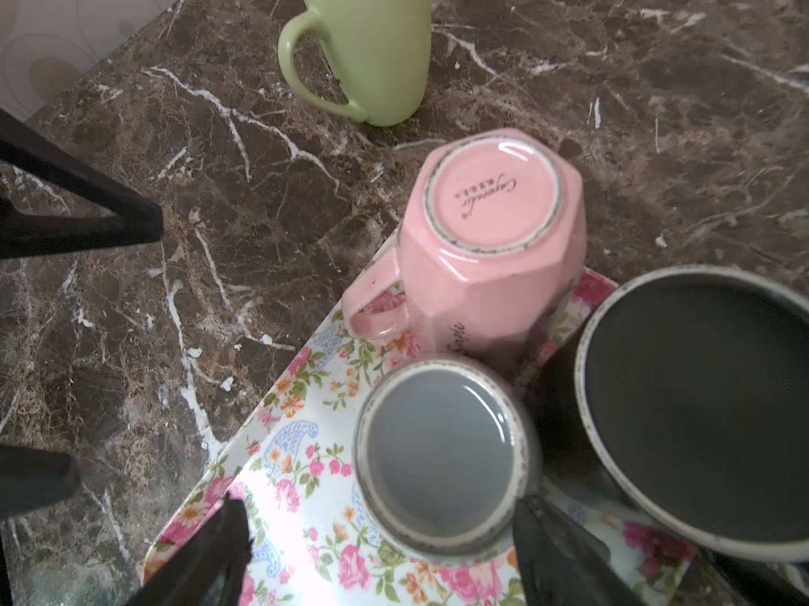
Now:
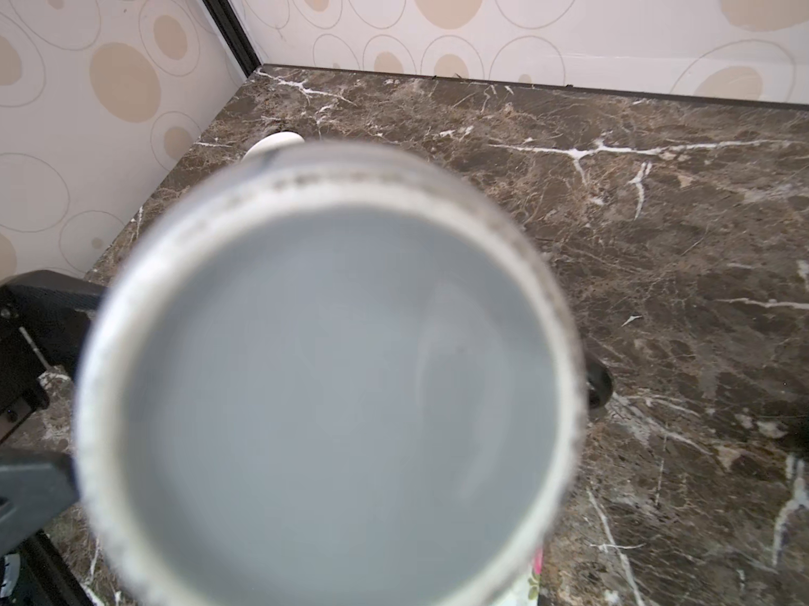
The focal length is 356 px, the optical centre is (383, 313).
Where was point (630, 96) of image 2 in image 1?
out of view
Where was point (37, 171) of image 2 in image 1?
out of view
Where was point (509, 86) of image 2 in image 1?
out of view
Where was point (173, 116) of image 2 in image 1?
out of view
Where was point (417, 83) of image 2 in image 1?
out of view
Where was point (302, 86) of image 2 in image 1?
out of view
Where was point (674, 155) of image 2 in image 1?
out of view
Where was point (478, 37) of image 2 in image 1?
out of view
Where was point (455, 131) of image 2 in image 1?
[669, 15]
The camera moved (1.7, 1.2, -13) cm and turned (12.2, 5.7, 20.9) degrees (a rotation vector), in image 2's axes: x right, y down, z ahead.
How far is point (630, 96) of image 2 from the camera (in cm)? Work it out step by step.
Same point in image 1: out of view, so can't triangulate
Depth ≈ 41.4 cm
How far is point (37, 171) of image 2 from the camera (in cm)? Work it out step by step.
Same point in image 1: out of view, so can't triangulate
Depth ≈ 52.0 cm
